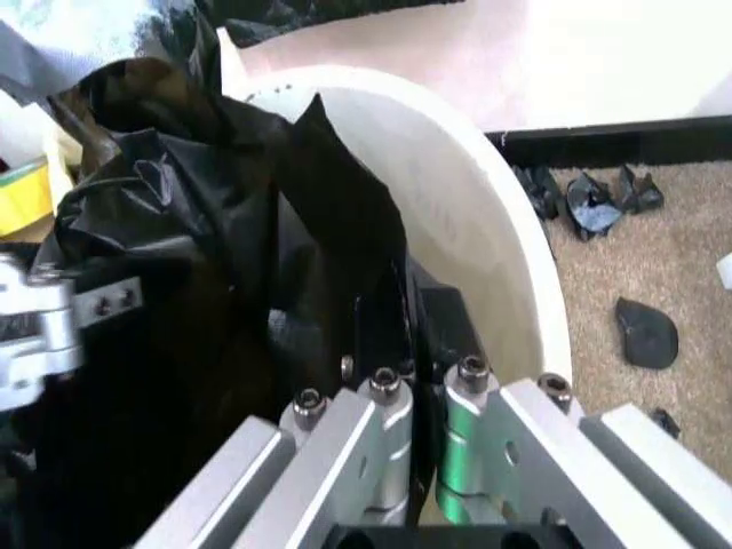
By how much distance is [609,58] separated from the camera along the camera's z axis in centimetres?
39.0

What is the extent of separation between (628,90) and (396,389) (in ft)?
1.55

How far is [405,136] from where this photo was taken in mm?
217

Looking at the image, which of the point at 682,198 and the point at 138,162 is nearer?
the point at 138,162

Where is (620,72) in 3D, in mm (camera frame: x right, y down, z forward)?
(282, -166, 400)

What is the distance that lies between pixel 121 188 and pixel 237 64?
0.30 m

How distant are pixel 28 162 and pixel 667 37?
85.9cm

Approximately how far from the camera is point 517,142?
47.9 centimetres

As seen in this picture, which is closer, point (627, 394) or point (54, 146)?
point (627, 394)

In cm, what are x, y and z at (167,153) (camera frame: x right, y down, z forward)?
(-9.6, -4.5, 18.3)

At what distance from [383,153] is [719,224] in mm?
458

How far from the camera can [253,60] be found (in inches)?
17.16

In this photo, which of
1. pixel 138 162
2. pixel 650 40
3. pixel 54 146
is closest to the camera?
pixel 138 162

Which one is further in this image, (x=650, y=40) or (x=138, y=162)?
(x=650, y=40)

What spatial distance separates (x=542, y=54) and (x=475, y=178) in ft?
0.94

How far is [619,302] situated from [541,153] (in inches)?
6.62

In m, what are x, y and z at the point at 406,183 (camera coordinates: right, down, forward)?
(0.028, -0.043, 0.230)

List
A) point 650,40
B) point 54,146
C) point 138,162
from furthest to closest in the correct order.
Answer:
point 54,146, point 650,40, point 138,162

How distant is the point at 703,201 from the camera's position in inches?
17.69

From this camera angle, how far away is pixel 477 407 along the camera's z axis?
85mm

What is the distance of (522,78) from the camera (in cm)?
41.6

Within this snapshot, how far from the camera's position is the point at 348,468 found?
0.07m

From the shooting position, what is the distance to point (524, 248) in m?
0.16
